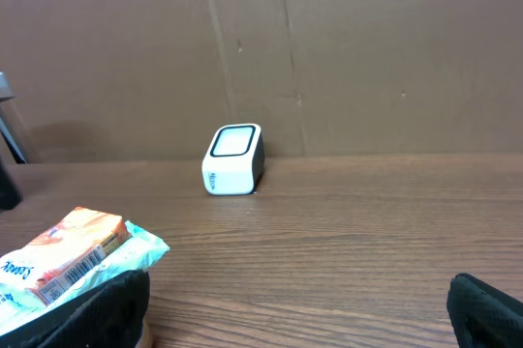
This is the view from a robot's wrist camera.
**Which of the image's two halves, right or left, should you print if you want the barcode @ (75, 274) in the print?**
left

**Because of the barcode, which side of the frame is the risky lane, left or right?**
left

